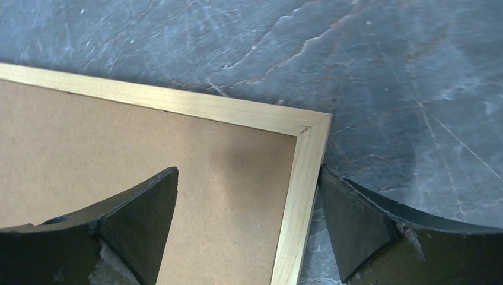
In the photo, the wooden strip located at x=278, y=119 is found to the right of the gripper.
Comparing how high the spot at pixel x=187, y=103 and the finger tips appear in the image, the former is higher.
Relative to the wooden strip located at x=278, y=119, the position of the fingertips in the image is lower.
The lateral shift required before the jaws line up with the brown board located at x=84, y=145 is 14.1 centimetres to the left.
